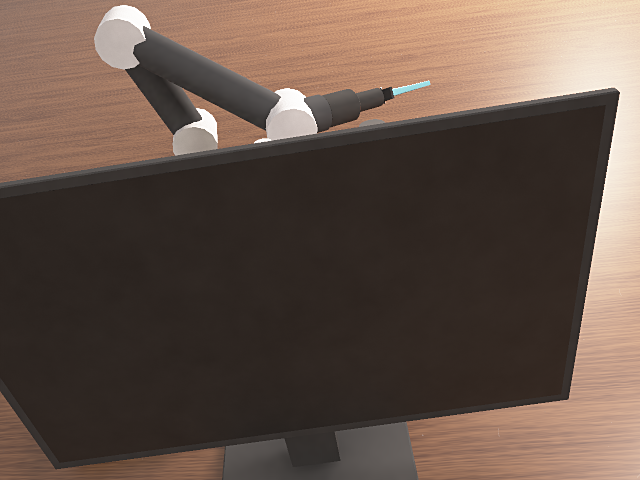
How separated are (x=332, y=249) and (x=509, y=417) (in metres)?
0.364

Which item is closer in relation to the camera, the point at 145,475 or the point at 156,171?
the point at 156,171

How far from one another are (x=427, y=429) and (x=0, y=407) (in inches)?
23.11

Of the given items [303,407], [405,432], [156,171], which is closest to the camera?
[156,171]

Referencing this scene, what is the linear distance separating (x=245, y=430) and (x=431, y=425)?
9.04 inches

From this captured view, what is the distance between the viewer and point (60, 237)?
45.7 centimetres

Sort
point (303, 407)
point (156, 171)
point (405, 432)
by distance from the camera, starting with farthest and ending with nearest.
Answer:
point (405, 432) > point (303, 407) > point (156, 171)

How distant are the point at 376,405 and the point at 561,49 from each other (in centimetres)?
132.0

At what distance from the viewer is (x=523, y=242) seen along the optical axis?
0.486 metres

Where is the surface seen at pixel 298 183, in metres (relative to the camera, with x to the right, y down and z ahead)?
(-0.016, -0.042, 0.441)

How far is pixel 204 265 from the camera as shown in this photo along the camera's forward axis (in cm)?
48.1

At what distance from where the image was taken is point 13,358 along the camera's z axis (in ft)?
1.741

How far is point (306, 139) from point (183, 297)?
17.9 centimetres

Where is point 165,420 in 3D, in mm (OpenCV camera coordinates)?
(-156, 182, 593)

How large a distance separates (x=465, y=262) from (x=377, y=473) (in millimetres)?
290

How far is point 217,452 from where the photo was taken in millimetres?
712

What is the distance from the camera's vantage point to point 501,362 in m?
0.571

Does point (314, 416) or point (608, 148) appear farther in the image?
point (314, 416)

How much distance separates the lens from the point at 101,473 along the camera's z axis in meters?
0.711

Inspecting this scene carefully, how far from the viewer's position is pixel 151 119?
5.189 ft

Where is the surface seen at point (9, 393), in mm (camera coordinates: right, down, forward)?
(-295, 146, 558)

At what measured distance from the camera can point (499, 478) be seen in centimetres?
63.5
